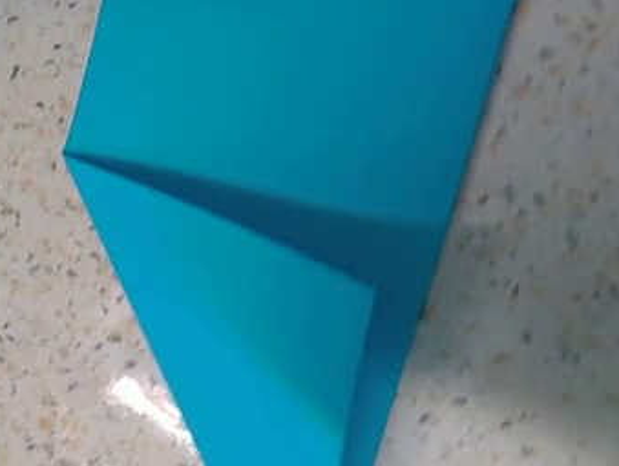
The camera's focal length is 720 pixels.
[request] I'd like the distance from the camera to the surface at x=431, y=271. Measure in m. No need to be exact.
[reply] 0.15m
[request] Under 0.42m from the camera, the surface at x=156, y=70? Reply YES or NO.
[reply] YES
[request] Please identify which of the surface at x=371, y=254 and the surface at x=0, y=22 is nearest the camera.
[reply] the surface at x=371, y=254
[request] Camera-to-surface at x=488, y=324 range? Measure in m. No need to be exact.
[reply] 0.15m
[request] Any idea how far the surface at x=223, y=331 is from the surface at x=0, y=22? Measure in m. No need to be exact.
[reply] 0.11m
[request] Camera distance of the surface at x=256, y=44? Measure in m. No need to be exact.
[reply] 0.17m
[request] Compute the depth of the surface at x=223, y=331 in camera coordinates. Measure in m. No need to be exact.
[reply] 0.17m
